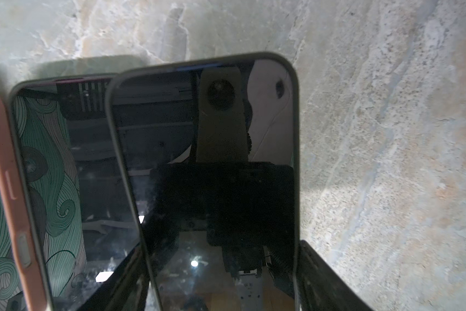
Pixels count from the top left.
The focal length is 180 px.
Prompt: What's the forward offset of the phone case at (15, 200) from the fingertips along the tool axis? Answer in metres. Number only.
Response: 0.027

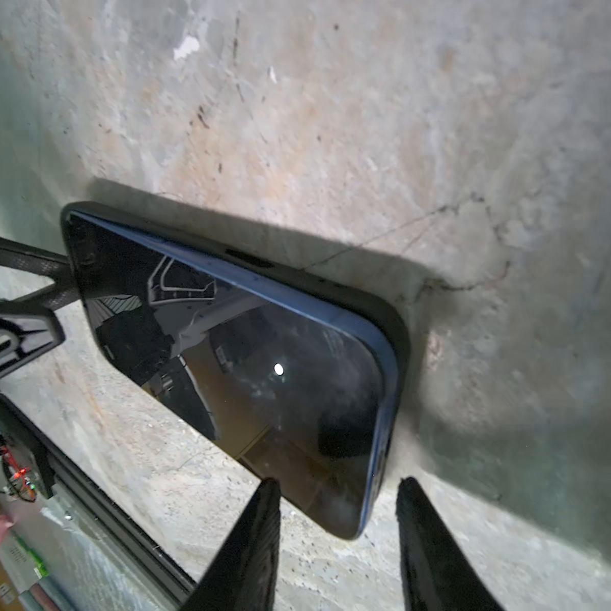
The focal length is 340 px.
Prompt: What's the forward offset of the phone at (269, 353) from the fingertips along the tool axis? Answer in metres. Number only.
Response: 0.023

